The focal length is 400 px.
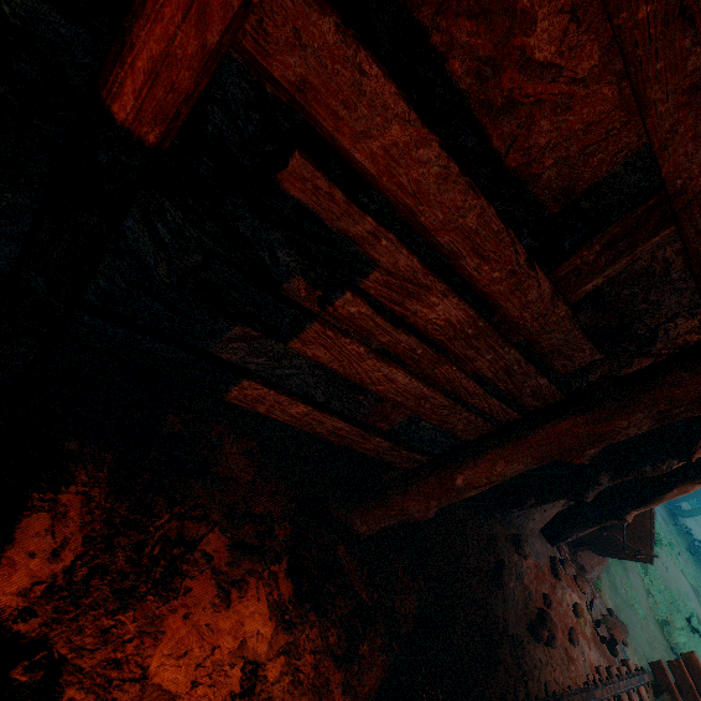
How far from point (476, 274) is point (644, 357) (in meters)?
2.14

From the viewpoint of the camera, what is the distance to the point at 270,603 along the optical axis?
93.3 inches

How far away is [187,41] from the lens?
802 mm

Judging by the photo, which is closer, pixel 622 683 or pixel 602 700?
pixel 602 700

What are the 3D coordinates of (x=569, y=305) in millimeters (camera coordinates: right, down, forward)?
(991, -204, 1769)

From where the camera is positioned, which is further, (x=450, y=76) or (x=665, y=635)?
(x=665, y=635)

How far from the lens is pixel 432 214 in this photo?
1.34m

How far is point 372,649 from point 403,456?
1.35 metres

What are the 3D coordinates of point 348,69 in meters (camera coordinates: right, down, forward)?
(0.00, -0.71, 1.01)

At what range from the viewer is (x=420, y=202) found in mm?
1303

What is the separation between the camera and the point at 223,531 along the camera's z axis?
8.13ft

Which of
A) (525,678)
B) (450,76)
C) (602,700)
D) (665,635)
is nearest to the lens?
(450,76)

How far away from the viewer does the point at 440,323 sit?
179 cm

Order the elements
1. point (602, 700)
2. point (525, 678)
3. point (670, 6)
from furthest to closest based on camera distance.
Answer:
1. point (602, 700)
2. point (525, 678)
3. point (670, 6)

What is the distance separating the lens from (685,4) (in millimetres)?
954

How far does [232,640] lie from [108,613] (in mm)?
649

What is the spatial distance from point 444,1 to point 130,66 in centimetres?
98

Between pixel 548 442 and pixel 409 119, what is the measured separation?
6.49 feet

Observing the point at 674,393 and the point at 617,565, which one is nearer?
the point at 674,393

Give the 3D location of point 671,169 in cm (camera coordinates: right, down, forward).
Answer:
(106, -60, 129)

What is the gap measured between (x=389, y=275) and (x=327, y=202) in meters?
0.39

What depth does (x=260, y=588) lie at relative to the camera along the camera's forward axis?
238 cm

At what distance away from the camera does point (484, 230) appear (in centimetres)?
141
